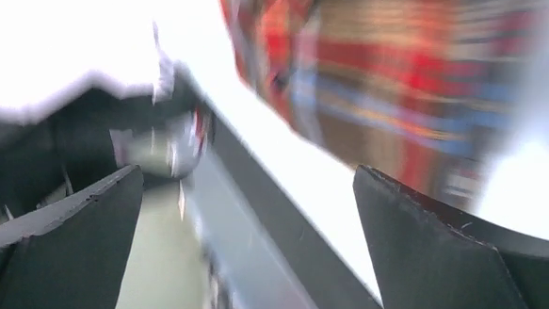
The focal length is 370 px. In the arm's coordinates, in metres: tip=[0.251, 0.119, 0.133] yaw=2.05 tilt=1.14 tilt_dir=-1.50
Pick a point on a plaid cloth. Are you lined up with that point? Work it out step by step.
Plaid cloth: at (380, 21)
Spot straight below the gripper: (417, 112)
Error right in the image ≈ -0.024 m
Error up in the image ≈ 0.042 m
Image right, in the arm's axes = (cos(yaw), sin(yaw)) = (cos(2.05), sin(2.05)) = (-0.461, 0.887)
Image up, in the arm's axes = (-sin(yaw), cos(yaw)) = (-0.887, -0.461)
Move = error right * image right + error up * image up = -0.024 * (-0.461, 0.887) + 0.042 * (-0.887, -0.461) = (-0.026, -0.041) m
Goal = tip + move = (0.251, 0.119) + (-0.026, -0.041) = (0.225, 0.078) m
Length of the move = sqrt((-0.026)^2 + (-0.041)^2) = 0.049 m
Lined up (within 0.02 m)? 0.049 >= 0.02, so no
